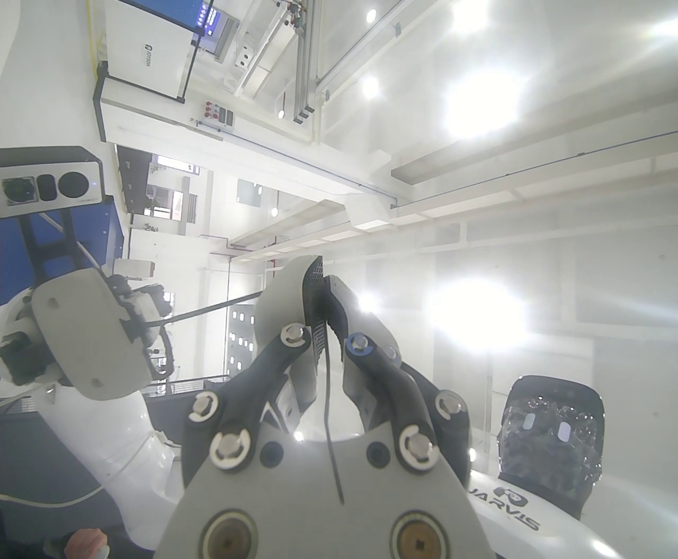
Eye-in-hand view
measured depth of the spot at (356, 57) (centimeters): 416.7
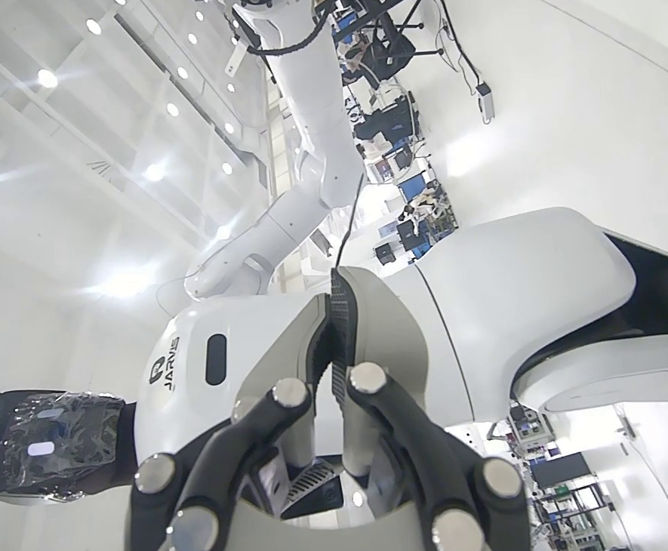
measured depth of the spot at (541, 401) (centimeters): 39.3
